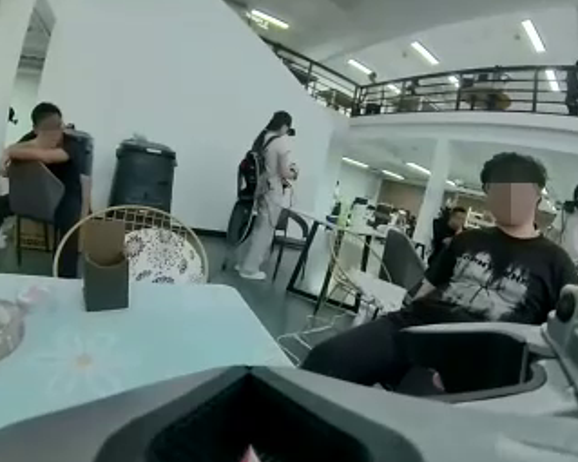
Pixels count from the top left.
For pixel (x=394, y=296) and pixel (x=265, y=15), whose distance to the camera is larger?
Pixel (x=265, y=15).
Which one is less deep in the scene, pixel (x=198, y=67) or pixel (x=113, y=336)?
Pixel (x=113, y=336).
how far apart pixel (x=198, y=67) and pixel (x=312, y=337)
9.8ft.
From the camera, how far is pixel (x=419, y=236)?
14.3ft.
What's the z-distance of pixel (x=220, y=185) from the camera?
10.5ft.
